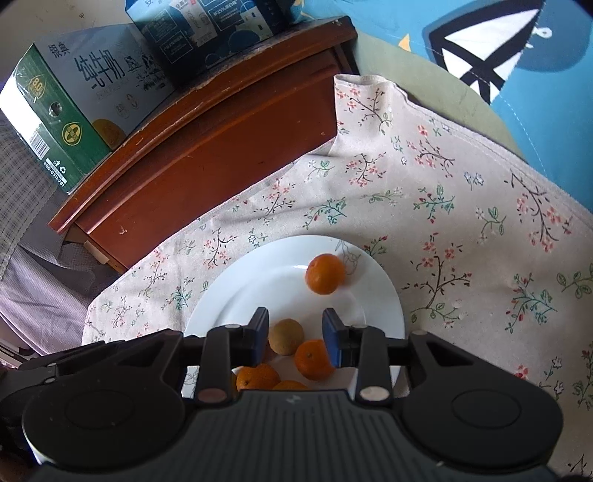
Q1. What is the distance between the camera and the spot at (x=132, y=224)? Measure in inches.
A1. 14.1

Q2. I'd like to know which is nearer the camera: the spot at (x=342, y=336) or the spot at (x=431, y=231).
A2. spot at (x=342, y=336)

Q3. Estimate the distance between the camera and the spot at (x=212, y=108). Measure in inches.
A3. 11.0

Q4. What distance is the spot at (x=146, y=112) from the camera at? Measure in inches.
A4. 14.1

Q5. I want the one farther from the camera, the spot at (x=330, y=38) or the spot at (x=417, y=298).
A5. spot at (x=330, y=38)

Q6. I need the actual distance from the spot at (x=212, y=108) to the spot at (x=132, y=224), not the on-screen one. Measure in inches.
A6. 8.1

